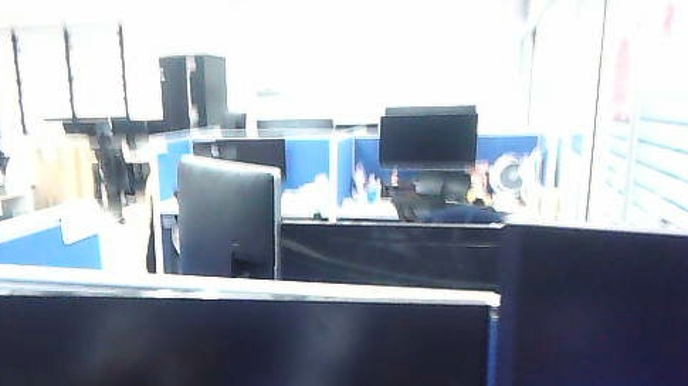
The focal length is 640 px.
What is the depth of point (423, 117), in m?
3.610
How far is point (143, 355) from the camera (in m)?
0.667
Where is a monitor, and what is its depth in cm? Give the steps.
Location: (426, 136)
Edges: (380, 138), (475, 138)
Span in pixels = 475 - 380 = 95 px
Physical span ≈ 51.4 cm
Depth = focal length * physical span / span in pixels = 640 * 51.4 / 95 = 346.3 cm
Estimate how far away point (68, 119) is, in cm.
521.2
